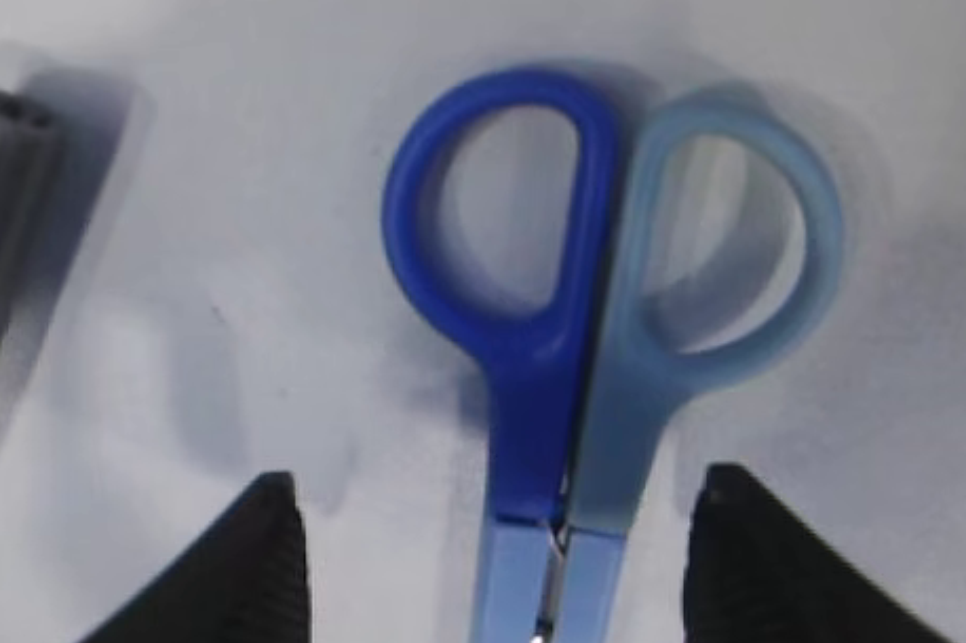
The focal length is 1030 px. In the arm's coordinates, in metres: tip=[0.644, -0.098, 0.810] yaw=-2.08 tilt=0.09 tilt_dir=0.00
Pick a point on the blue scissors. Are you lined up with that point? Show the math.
Blue scissors: pixel (570, 450)
Where the gripper would land: (491, 472)
Gap right in the picture: about 0.010 m
Gap up in the picture: about 0.002 m
Picture right, in the arm's axes = (cos(yaw), sin(yaw)) = (cos(-2.08), sin(-2.08)) = (-0.487, -0.873)
Picture up, in the arm's axes = (-sin(yaw), cos(yaw)) = (0.873, -0.487)
Move = gap right * picture right + gap up * picture up = 0.010 * (-0.487, -0.873) + 0.002 * (0.873, -0.487) = (-0.003, -0.010) m
New position = tip + move = (0.644, -0.098) + (-0.003, -0.010) = (0.641, -0.108) m
Distance to move = sqrt((-0.003)^2 + (-0.010)^2) = 0.010 m
Lined up (within 0.02 m)? 0.010 < 0.02, so yes
